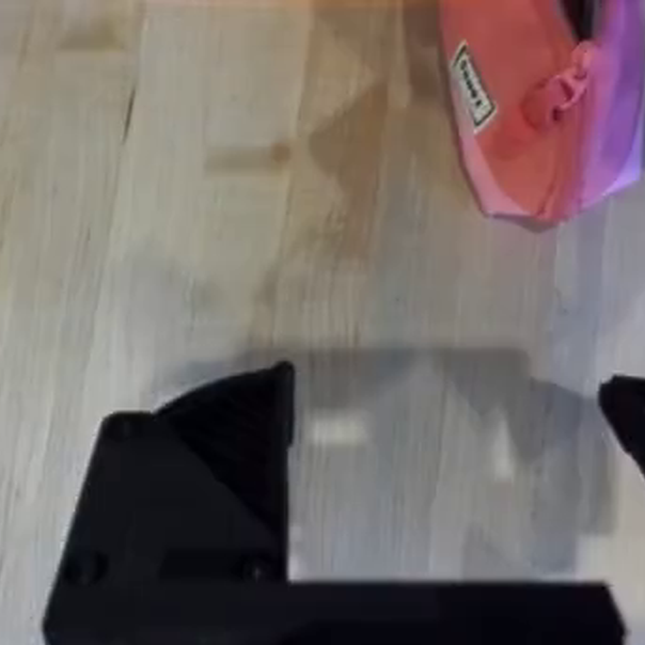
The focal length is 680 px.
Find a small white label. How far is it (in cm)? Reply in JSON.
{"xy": [474, 96], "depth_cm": 31.1}
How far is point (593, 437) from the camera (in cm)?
32.9
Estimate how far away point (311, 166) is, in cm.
35.6
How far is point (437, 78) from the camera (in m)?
0.356
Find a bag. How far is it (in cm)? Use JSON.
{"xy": [546, 55], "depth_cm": 26.1}
